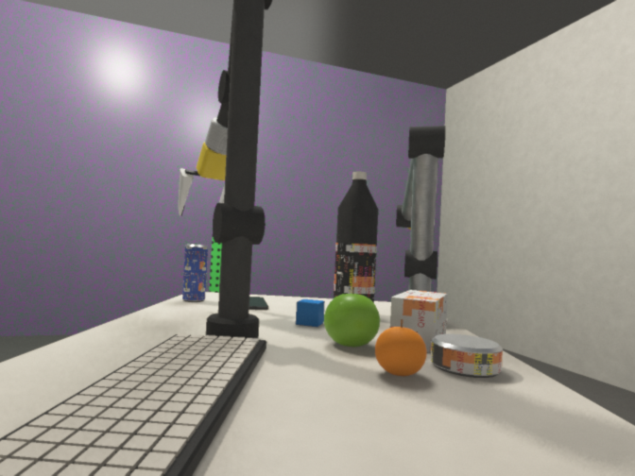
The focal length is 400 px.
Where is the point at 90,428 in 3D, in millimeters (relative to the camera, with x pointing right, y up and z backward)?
(-154, -129, -269)

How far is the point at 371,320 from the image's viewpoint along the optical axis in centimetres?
57.8

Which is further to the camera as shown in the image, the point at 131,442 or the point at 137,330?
the point at 137,330

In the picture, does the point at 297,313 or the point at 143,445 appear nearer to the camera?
the point at 143,445

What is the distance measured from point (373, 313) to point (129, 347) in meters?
0.34

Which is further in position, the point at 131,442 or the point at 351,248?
the point at 351,248

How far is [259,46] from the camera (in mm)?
604

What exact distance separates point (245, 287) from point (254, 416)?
26.4 cm

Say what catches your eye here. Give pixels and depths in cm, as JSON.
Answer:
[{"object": "block", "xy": [310, 313], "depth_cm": 73.4}, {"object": "keyboard", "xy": [131, 416], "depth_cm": 29.2}, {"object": "can", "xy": [467, 355], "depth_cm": 48.7}, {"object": "bottle", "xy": [356, 241], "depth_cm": 84.2}]

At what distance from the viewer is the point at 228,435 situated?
0.31 metres

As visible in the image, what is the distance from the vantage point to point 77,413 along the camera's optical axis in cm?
29.1

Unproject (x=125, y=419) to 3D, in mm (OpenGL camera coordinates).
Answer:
(-139, -131, -287)

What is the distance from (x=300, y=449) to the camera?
29.4 cm

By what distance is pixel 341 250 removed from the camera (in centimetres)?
85.6

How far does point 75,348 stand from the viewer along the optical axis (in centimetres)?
50.7

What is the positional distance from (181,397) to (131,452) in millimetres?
90

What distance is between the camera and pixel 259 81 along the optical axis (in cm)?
60.6

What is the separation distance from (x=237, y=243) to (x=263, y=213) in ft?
0.19
